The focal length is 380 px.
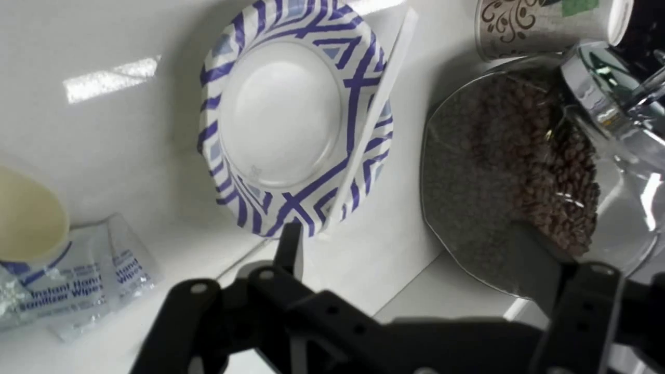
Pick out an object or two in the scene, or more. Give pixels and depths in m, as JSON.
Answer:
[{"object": "thin straight whitish straw", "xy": [371, 120], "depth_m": 0.286}]

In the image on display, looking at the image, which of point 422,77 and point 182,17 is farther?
point 422,77

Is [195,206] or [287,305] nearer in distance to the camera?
[287,305]

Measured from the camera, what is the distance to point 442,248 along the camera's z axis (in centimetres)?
45.1

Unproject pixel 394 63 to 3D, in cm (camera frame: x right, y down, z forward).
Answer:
(4.4, -9.4, 28.3)

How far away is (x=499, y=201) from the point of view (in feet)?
1.100

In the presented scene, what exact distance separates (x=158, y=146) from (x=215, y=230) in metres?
0.064

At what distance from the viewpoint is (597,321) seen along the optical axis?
0.086 metres

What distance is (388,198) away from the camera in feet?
1.186

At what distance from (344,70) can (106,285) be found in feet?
0.658

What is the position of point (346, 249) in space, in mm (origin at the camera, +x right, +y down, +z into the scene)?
(10, 52, 333)

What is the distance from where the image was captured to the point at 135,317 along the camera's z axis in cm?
22.1

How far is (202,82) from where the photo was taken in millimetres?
188

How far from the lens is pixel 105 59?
0.588 feet

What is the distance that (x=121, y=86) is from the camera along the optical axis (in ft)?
0.612

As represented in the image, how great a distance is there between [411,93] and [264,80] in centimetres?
14.9

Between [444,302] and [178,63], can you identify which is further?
[444,302]

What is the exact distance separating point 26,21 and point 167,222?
0.112 meters
